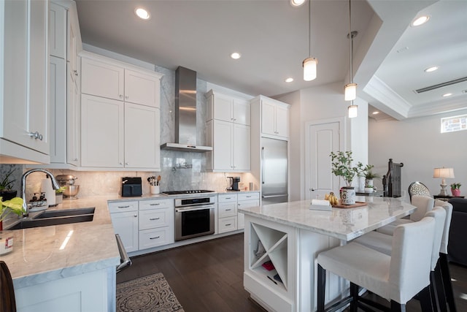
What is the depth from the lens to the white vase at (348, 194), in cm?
202.9
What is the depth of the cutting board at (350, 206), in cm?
199.1
